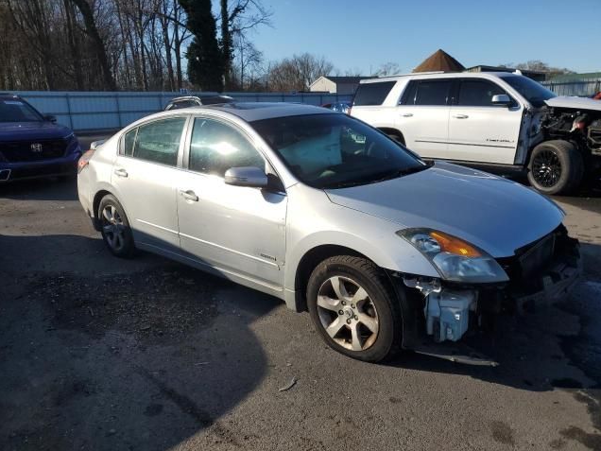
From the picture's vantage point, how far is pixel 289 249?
3313 mm

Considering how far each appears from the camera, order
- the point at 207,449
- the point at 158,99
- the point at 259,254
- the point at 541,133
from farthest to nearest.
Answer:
the point at 158,99
the point at 541,133
the point at 259,254
the point at 207,449

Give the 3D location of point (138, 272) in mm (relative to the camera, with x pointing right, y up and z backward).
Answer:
(-1658, -483, -4813)

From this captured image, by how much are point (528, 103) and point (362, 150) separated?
486cm

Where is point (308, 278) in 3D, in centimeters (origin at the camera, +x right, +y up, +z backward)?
(6, -38, -338)

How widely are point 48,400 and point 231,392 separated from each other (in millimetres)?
1098

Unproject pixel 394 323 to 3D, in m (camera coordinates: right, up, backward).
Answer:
(0.57, -0.59, -2.84)

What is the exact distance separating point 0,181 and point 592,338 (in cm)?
914

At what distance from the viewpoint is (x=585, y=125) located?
24.7 feet

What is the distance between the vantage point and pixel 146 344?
11.3 feet

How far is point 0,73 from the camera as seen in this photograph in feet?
105

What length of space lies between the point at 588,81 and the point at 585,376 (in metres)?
34.2

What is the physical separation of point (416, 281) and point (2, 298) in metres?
3.74

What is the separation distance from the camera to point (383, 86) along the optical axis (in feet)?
30.9

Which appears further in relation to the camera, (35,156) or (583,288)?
(35,156)

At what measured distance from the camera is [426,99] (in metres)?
8.70

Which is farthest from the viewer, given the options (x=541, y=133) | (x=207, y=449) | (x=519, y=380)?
(x=541, y=133)

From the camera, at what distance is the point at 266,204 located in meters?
3.44

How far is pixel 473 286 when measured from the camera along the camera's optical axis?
2.69 metres

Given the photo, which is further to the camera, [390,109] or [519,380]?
[390,109]

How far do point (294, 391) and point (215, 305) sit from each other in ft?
4.60

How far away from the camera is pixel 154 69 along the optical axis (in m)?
42.8
